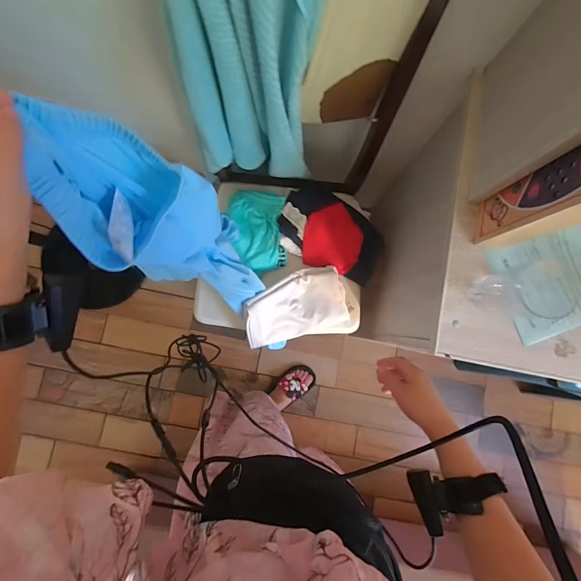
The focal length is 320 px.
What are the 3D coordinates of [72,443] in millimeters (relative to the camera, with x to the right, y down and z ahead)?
(-821, 575, 1210)

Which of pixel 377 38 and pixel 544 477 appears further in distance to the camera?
pixel 544 477

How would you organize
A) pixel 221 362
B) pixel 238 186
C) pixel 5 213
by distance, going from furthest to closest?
pixel 221 362 > pixel 238 186 > pixel 5 213

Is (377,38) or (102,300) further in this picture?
(102,300)

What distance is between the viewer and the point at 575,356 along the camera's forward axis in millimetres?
519

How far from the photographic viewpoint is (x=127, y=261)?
0.365 m

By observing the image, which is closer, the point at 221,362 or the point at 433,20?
the point at 433,20

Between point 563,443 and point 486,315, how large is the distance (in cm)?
118.3

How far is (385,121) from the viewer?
2.079 ft

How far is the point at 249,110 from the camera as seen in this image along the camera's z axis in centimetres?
61.8

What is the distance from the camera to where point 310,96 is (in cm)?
63.1

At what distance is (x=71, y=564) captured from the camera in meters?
0.192

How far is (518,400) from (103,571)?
1.437 meters

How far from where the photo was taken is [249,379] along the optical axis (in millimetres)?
1219

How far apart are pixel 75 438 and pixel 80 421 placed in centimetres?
6.7

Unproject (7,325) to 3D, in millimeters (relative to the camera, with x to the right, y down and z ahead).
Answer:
(-226, 28, 257)

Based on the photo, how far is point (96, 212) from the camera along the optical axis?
345 mm

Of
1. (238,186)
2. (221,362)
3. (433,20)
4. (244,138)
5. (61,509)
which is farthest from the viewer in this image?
(221,362)

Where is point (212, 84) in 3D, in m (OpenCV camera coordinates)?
(-0.135, -0.358, 0.559)

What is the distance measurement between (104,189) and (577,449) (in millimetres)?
1738

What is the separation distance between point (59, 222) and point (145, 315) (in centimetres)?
101.3

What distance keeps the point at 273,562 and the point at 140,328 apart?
1.154 m

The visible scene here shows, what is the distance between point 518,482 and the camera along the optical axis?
1.219m
